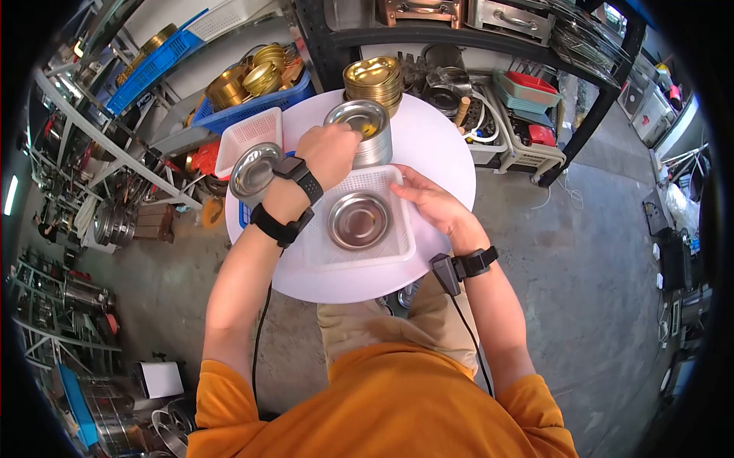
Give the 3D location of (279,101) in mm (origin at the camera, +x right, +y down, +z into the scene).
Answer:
(-288, -455, 707)

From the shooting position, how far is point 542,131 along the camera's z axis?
0.714 m

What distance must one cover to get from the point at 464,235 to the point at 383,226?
0.145 m

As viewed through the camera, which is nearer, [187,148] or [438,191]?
[438,191]

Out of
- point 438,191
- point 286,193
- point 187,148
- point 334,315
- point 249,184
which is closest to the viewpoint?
point 286,193

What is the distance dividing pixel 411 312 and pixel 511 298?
1.166 feet

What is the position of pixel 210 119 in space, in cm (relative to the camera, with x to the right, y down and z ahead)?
(-58.8, -42.9, 70.4)

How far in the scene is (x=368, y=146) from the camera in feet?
1.306

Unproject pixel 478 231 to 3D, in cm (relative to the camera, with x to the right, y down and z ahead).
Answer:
(17.2, 0.4, 31.5)

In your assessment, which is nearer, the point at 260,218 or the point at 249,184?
the point at 260,218

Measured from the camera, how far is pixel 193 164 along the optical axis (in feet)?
3.799

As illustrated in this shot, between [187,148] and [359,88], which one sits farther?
[187,148]

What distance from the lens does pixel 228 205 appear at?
0.503 m

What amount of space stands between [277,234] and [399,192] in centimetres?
19.3

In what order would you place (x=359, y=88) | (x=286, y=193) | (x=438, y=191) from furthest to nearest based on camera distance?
(x=359, y=88) → (x=438, y=191) → (x=286, y=193)

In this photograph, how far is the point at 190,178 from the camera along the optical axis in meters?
1.306

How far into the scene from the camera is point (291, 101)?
72.2 cm

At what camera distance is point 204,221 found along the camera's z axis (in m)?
1.411

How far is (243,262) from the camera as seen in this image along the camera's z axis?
0.250m

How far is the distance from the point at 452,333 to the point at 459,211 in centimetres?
29.8

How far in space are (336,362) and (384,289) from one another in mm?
277

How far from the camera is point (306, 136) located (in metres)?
0.298

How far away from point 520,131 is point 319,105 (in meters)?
0.939
